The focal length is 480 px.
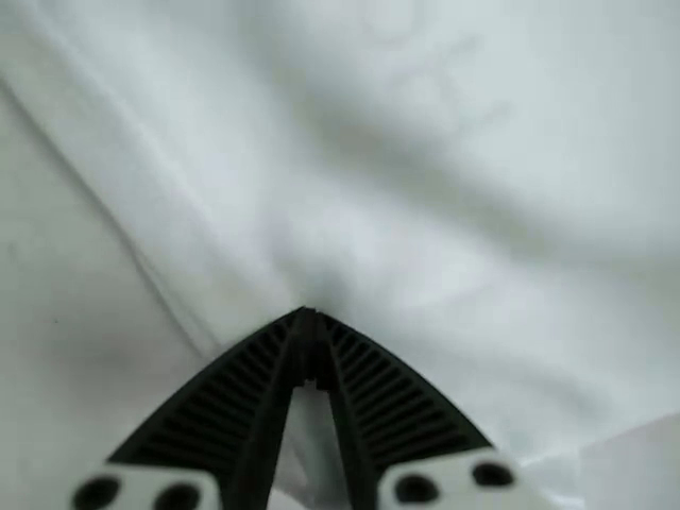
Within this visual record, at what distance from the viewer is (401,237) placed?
0.414 feet

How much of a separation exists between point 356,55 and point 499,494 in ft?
0.298

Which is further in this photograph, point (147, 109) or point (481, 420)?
point (481, 420)

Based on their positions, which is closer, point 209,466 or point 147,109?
point 209,466

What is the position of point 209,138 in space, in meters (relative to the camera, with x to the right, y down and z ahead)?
(-0.032, -0.029, 0.118)

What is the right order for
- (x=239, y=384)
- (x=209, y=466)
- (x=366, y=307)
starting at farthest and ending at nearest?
(x=366, y=307) > (x=239, y=384) > (x=209, y=466)

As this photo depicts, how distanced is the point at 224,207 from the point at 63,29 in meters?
0.054

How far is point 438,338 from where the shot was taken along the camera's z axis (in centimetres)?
13.9

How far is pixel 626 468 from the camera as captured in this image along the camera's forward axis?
0.133 metres

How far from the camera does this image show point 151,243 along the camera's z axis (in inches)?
4.89

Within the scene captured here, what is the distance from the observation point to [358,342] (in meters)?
0.124

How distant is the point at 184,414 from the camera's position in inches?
3.98

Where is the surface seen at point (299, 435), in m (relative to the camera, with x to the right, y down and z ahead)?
(-0.012, 0.055, 0.148)

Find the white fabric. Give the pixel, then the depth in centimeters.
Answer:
(425, 213), 12.3 centimeters

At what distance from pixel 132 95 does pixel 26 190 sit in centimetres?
3.4

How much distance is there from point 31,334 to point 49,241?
1.03 inches

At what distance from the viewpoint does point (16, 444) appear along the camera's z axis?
0.443 feet

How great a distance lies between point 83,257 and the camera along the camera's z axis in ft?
0.390
